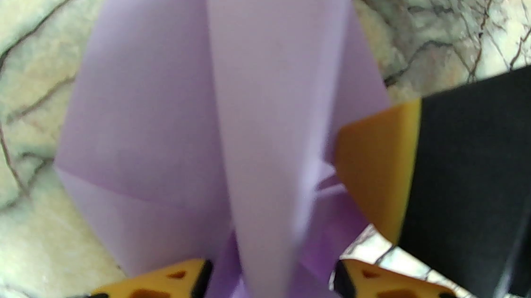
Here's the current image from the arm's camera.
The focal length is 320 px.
1. How far in front of the end effector tip, along its axis, is the pale lavender paper plane located at (210, 103)?
2.1 centimeters
2. To get my fingers lined up with the pale lavender paper plane located at (210, 103), which way and how far do I move sideways?
1.2 centimeters left
3. Please tell me how far I should go up or down in the tool frame to center on the pale lavender paper plane located at (210, 103).
4.5 centimeters up
